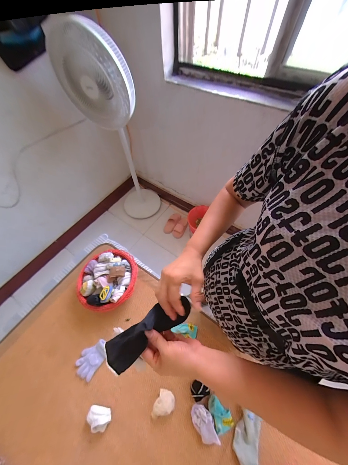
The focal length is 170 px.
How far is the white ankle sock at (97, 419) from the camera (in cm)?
60.6
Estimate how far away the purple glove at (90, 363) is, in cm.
69.9
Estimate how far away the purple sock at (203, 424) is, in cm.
59.1
